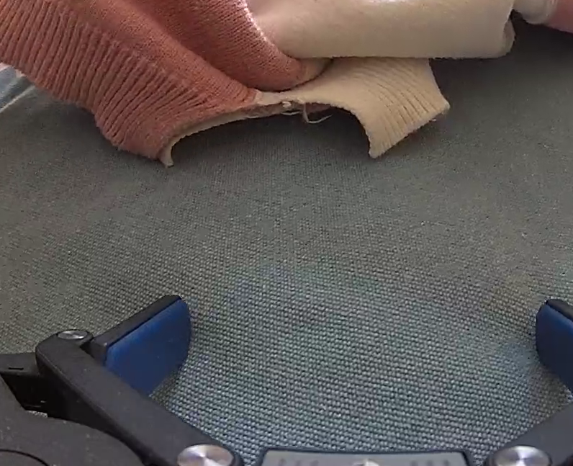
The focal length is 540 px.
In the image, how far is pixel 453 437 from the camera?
124 mm

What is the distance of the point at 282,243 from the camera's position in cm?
17.5

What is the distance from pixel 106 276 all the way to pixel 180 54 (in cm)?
8.6

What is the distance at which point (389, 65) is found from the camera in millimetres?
197

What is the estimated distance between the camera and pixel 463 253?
164 millimetres

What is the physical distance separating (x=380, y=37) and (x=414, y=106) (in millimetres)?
29

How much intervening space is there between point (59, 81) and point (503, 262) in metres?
0.178

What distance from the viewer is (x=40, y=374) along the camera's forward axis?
8.4cm

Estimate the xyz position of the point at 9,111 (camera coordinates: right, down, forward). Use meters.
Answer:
(-0.149, -0.059, 0.253)

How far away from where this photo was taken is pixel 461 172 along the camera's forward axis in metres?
0.191

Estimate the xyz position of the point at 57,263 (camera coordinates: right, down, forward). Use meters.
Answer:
(-0.081, 0.012, 0.177)

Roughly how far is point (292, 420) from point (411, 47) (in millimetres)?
140

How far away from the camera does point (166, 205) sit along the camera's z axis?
7.59 inches

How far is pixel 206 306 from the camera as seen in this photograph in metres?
0.160

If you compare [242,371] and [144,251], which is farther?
[144,251]

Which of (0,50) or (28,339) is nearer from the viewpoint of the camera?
(28,339)

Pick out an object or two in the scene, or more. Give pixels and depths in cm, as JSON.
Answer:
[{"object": "sweater", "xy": [384, 2], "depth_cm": 18.3}, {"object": "bed", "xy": [384, 218], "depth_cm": 17.8}]

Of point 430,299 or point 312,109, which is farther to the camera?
point 312,109
